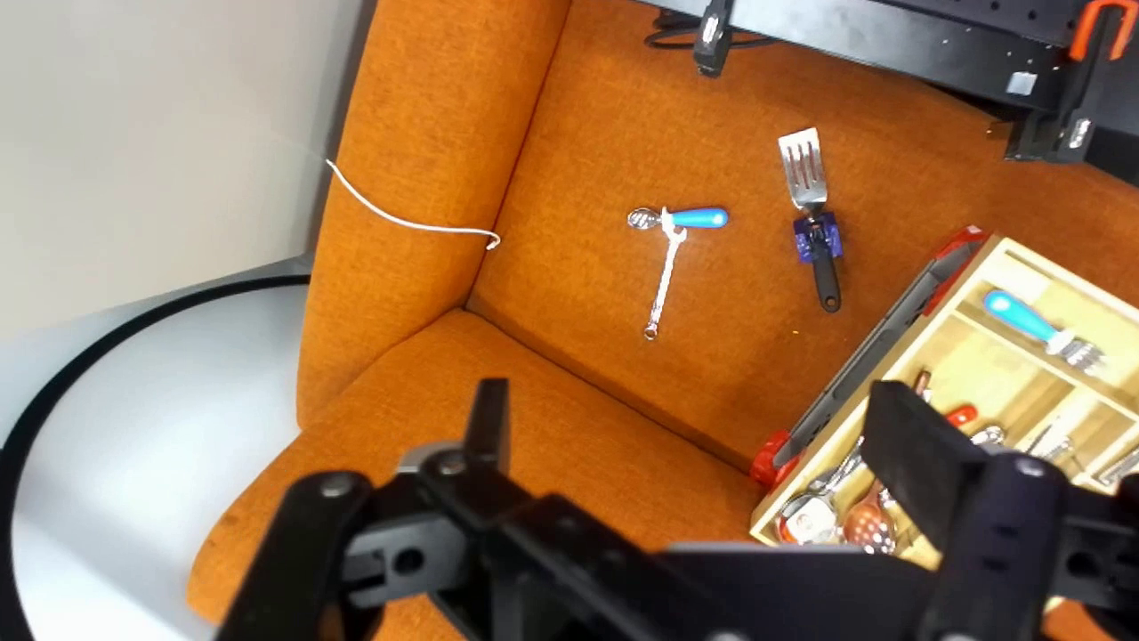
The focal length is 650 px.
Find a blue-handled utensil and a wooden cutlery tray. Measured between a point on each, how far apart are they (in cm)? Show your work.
Blue-handled utensil: at (1081, 354), depth ≈ 67.4 cm
Wooden cutlery tray: at (1034, 397), depth ≈ 72.6 cm
Offset in the image plane ≈ 5.1 cm
Depth offset = 72.6 − 67.4 = 5.2 cm
Distance = √(offset in the image plane² + depth offset²) = √(5.1² + 5.2²) = 7.3 cm
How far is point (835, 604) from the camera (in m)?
0.086
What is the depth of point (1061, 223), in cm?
77.0
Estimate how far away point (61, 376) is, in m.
1.014
